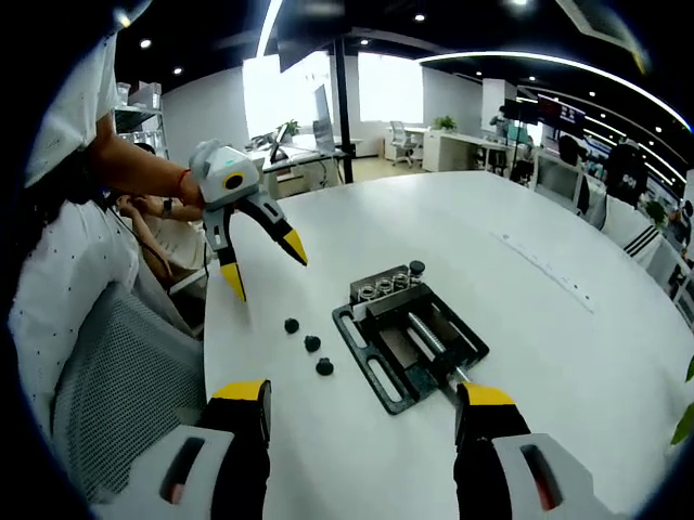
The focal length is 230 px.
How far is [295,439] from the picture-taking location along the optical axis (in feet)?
0.55

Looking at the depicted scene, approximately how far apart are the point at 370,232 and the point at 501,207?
1.425 feet

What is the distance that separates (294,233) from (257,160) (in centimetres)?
180.3

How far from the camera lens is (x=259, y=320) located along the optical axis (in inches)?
11.29

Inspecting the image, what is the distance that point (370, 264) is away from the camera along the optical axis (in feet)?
1.22

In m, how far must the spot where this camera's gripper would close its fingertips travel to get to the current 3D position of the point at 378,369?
0.11

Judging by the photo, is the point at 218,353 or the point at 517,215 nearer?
the point at 218,353

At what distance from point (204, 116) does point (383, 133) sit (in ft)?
11.80

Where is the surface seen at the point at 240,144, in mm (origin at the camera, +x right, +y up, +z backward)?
(-2109, 2359, -3284)

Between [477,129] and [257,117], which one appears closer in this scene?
[257,117]

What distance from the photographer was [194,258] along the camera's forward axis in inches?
30.17

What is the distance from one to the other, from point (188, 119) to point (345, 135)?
410.3 cm

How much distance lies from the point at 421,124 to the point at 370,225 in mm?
5133

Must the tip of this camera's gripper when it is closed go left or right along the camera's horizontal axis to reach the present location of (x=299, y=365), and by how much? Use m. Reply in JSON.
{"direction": "left", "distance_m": 0.067}

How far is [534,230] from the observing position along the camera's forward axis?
46.0cm

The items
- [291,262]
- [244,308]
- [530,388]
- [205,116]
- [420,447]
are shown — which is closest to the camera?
[420,447]

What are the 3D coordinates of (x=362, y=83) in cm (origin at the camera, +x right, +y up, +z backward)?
(11.5, 379.1, -339.9)

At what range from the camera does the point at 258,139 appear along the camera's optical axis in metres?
2.73

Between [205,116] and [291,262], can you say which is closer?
[291,262]

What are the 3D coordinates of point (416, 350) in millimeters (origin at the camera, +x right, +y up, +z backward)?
(59, -75, -213)

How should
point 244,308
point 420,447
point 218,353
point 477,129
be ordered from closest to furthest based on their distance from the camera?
point 420,447 → point 218,353 → point 244,308 → point 477,129

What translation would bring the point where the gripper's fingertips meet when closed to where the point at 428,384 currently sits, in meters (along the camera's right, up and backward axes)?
(0.063, -0.041, -0.066)

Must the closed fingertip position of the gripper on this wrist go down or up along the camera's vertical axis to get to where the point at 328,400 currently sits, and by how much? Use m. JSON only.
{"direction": "down", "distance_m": 0.062}

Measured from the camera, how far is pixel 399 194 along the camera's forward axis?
624 millimetres

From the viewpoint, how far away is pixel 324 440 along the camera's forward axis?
0.554 ft

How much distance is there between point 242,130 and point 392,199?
4.08 m

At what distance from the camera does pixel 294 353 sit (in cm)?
24.6
